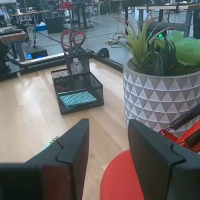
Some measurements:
Going 50 cm along the direction the fingers point: short of the light-blue notepad at pixel (x=77, y=99) still? Answer: nope
Where is the light-blue notepad at pixel (x=77, y=99) left-right relative to the gripper fingers, and how far? Answer: Looks like 4.9 cm left.
